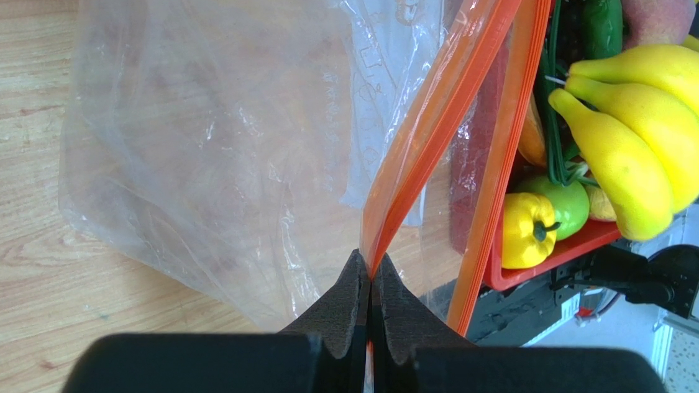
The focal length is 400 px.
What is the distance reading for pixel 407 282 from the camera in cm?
42.4

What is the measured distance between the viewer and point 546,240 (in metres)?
0.37

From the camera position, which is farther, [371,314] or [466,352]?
[371,314]

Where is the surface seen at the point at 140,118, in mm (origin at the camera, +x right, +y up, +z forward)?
(-138, 51, 275)

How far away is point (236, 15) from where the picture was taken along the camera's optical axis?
0.29 metres

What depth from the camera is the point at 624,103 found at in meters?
0.28

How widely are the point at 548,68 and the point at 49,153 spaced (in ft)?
1.26

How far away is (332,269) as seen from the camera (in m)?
0.38

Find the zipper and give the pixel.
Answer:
[436, 120]

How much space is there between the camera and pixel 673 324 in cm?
77.8

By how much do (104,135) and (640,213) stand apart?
14.87 inches

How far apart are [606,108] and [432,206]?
0.18 meters

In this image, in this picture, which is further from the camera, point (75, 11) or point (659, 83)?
point (659, 83)

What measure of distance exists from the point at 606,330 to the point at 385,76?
0.63 metres

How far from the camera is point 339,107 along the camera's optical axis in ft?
1.12

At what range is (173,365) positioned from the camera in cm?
3.2

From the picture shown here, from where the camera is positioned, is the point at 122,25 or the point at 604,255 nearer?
the point at 122,25

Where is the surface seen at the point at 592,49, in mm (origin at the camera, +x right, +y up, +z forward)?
(213, 128, 342)
